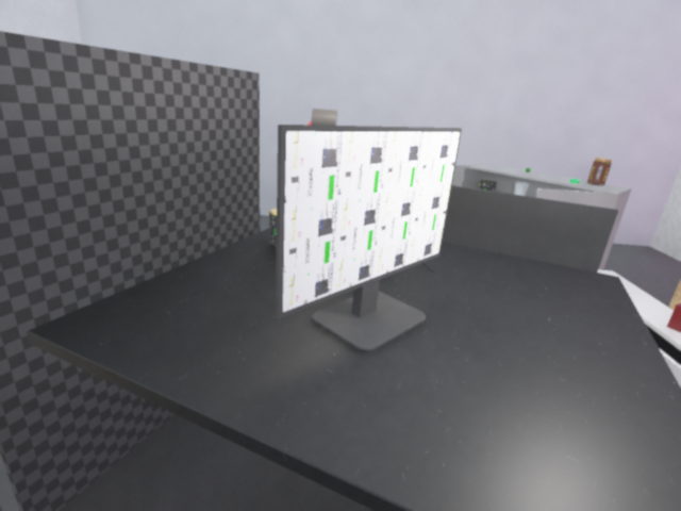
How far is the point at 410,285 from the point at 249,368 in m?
0.512

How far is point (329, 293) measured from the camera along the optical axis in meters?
0.725

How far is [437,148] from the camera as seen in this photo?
32.78 inches

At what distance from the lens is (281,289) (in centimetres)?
63.6

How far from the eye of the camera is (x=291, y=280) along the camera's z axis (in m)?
0.644

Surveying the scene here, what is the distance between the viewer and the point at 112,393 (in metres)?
1.211

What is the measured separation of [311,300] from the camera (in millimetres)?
696

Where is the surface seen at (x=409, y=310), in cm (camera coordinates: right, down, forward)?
(15.7, 12.5, 88.8)

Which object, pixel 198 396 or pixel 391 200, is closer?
pixel 198 396

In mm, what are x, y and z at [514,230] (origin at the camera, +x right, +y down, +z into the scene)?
(714, -103, 1594)

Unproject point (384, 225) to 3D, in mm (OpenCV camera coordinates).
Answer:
(89, -61, 782)

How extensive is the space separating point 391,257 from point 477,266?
481 millimetres

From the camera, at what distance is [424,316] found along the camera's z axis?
866mm

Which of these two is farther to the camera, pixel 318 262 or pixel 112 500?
pixel 112 500

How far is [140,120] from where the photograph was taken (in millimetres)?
1099

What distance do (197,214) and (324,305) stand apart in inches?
28.22

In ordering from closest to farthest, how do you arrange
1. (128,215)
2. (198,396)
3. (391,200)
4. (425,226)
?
(198,396) < (391,200) < (425,226) < (128,215)

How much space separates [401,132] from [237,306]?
507 mm

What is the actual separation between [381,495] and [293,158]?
46.1 centimetres

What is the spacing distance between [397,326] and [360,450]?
12.83 inches

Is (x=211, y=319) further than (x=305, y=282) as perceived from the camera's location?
Yes

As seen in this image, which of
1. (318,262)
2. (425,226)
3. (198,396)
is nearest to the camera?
(198,396)

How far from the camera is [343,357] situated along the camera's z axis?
0.724m
